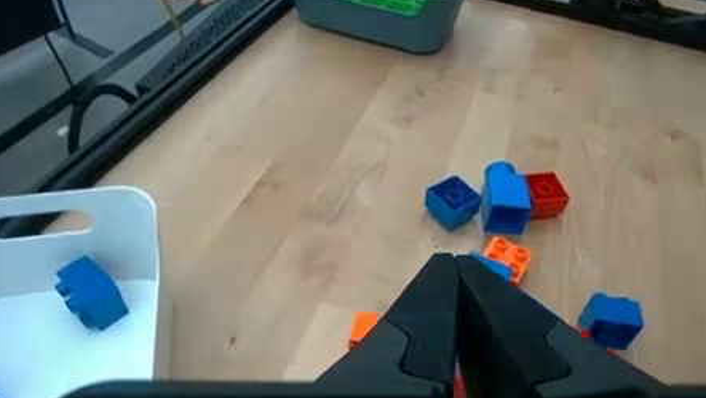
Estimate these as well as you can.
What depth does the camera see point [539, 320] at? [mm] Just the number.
70
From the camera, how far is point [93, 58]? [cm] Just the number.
203.4
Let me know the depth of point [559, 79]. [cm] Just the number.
55.6
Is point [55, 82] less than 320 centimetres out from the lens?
Yes.
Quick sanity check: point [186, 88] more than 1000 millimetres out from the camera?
No.
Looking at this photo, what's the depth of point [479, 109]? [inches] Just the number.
20.1
